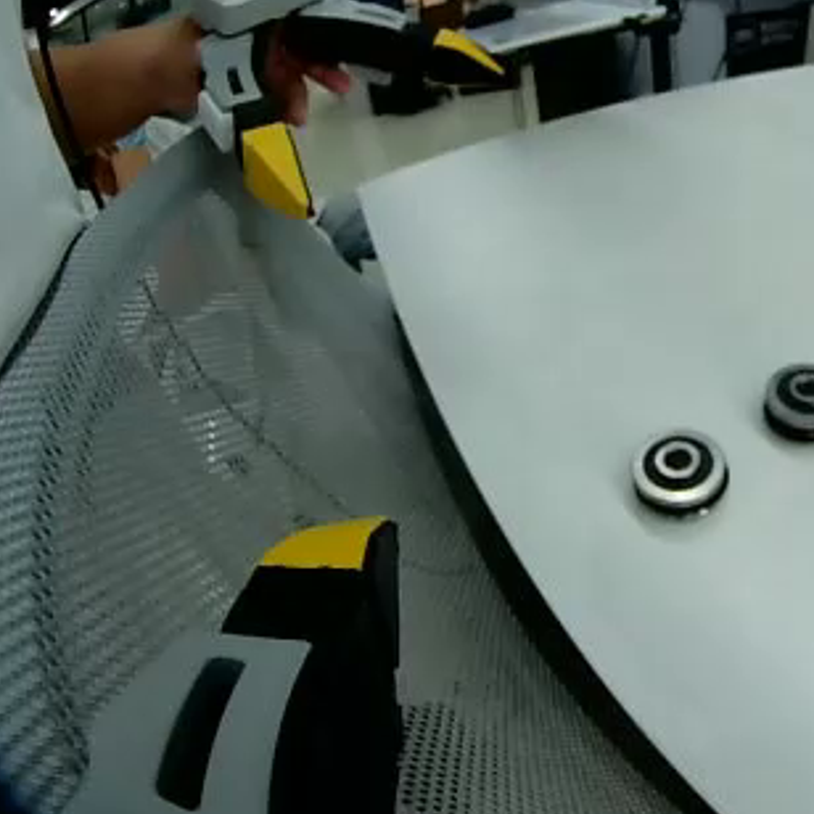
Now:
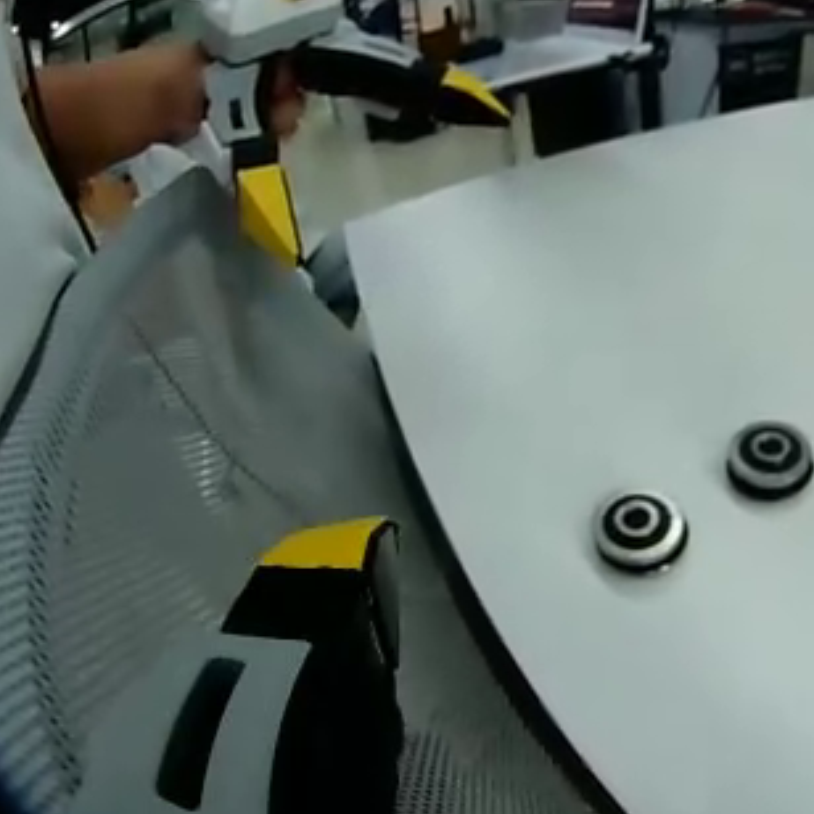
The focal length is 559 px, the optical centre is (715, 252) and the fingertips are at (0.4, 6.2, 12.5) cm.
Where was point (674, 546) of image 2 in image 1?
[715, 488]
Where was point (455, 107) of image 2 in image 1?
[450, 68]
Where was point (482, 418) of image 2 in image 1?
[508, 369]
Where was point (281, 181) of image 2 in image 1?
[288, 138]
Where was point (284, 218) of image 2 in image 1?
[292, 172]
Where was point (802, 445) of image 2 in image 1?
out of view
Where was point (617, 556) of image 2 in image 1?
[657, 498]
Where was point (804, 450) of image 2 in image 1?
out of view
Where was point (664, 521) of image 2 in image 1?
[705, 462]
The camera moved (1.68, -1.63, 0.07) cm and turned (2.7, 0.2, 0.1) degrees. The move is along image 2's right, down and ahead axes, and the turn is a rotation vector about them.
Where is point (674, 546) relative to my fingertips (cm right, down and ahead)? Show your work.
In image 1: (715, 488)
Lens distortion: too large to triangulate
Depth by eye: about 21.7 cm
Right of the camera: about -1.8 cm
Down from the camera: about 12.7 cm
Offset = (right, down, depth) - fingertips = (-1.8, 12.7, 21.7) - (0.4, 6.2, 12.5) = (-2.2, 6.5, 9.2) cm
Would the fingertips close on that exact spot? no
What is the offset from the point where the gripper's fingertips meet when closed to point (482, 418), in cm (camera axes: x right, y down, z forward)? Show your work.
In image 1: (508, 369)
Lens distortion: too large to triangulate
Depth by eye: about 30.0 cm
Right of the camera: about -13.8 cm
Down from the camera: about 9.8 cm
Offset = (right, down, depth) - fingertips = (-13.8, 9.8, 30.0) - (0.4, 6.2, 12.5) = (-14.2, 3.6, 17.5) cm
Would the fingertips close on that exact spot? no
